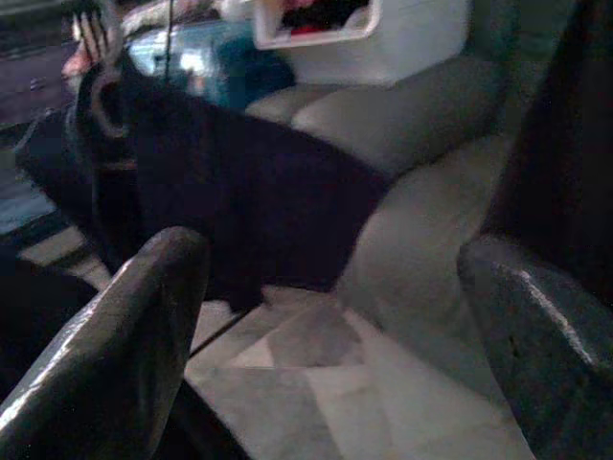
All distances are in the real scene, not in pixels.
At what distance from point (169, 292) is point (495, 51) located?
3.515 feet

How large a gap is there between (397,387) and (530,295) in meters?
0.89

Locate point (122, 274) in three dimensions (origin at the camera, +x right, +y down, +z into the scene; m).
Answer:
(-0.035, 0.008, 0.072)

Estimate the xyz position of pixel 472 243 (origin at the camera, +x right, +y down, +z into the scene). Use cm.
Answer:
(3.8, 0.3, 9.1)

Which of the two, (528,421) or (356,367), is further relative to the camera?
(356,367)

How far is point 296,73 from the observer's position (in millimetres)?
971

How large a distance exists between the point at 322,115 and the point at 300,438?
0.68 m

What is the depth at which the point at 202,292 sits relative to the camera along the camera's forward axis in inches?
3.72

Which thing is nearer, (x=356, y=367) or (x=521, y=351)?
(x=521, y=351)

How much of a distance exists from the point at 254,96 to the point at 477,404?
0.88 m

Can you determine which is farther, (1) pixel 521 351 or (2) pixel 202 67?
(2) pixel 202 67

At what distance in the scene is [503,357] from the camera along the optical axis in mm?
81

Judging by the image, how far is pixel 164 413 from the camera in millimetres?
73

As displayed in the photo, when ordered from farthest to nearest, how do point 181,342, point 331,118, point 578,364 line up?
1. point 331,118
2. point 181,342
3. point 578,364

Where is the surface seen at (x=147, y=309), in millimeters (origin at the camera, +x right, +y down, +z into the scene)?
(-28, 13, 66)

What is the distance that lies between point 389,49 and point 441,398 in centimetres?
75.2

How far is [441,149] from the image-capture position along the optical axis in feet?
2.75

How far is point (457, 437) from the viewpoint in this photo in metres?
0.79

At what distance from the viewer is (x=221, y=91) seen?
36.97 inches

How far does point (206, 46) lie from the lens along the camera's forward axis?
36.27 inches

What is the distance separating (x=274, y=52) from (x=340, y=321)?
71.5cm

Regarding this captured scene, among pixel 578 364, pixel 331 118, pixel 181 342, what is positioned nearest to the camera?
pixel 578 364

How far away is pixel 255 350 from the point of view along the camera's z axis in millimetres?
1006
